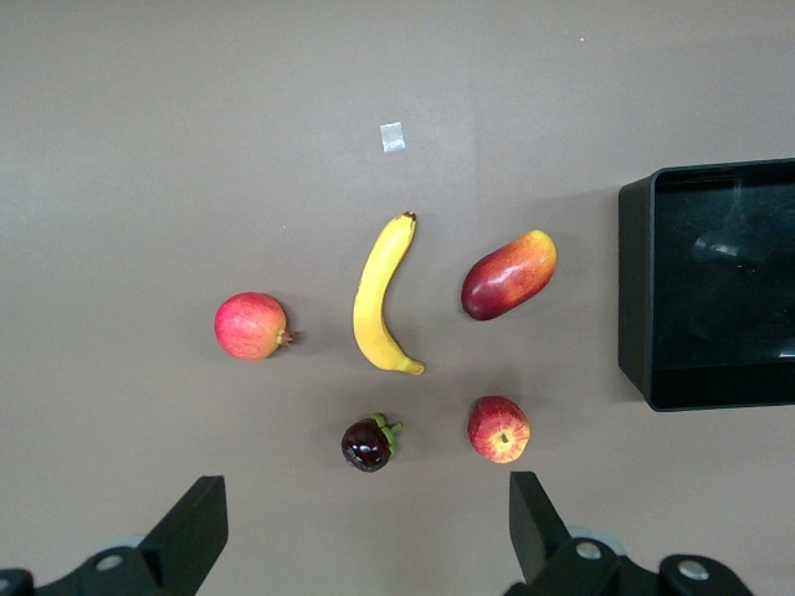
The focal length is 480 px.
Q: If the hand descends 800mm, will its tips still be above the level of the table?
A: No.
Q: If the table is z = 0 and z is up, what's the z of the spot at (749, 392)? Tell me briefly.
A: Measured up from the table, the spot at (749, 392) is at 81mm.
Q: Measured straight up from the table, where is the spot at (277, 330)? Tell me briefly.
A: Relative to the table, the height of the spot at (277, 330) is 47mm.
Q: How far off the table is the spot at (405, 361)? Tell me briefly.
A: Measured up from the table, the spot at (405, 361) is at 19mm.
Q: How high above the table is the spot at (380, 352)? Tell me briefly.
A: The spot at (380, 352) is 30mm above the table.
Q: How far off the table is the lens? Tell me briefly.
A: The camera is 564mm above the table.
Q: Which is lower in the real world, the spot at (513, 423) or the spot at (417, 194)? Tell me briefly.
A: The one that's lower is the spot at (417, 194).
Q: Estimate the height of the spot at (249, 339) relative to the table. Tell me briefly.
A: Measured up from the table, the spot at (249, 339) is at 66mm.
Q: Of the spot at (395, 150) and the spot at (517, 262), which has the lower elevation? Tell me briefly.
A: Of the spot at (395, 150) and the spot at (517, 262), the spot at (395, 150) is lower.
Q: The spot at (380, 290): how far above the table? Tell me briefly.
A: The spot at (380, 290) is 25mm above the table.
